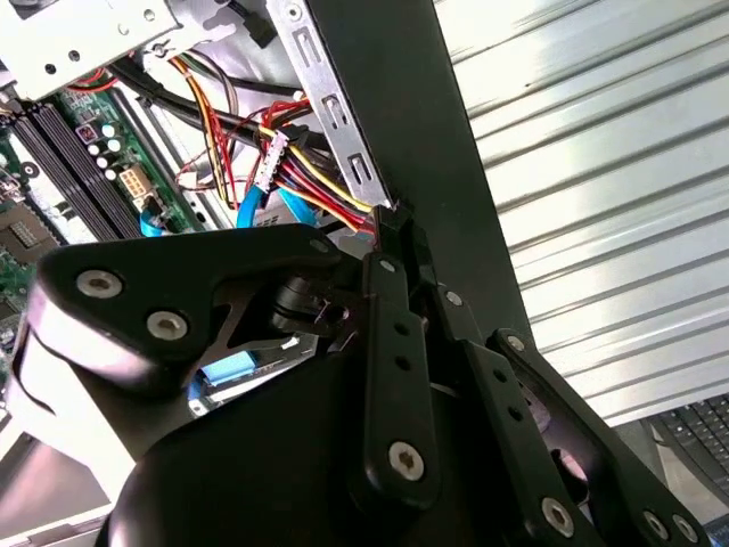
Operator: Check: point (x=262, y=368) nearer than 100 mm to camera? Return a boolean.
Robot: False
Operator: Give me the direct distance from point (x=178, y=196) to point (x=646, y=206).
Robot: 369 mm
Operator: I'd like the distance from the camera to point (x=492, y=231).
Robot: 176 mm
